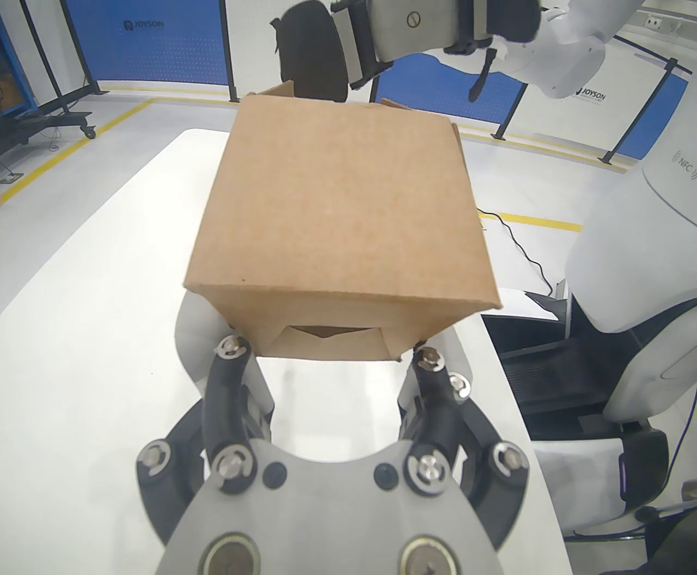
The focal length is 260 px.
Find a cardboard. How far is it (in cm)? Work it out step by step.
Location: (340, 240)
Opposite edges: (206, 207), (488, 258)
Size in the image = sqrt((488 - 206)**2 + (258 - 207)**2) = 287 px
Physical size ~ 8.3 cm
Depth = focal length * physical size / size in the image = 260 * 8.3 / 287 = 7.5 cm
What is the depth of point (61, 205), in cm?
133.3
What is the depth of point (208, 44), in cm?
231.3
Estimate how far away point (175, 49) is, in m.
2.330
